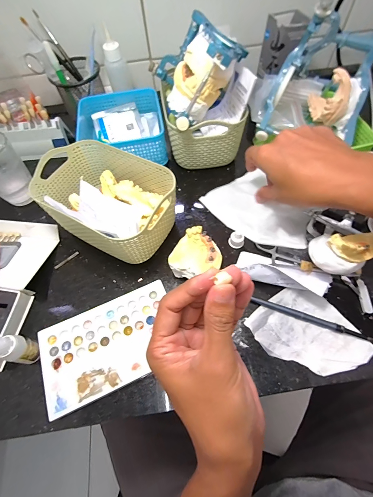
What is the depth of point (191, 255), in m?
0.295
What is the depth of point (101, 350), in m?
0.279
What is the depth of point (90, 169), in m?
0.293
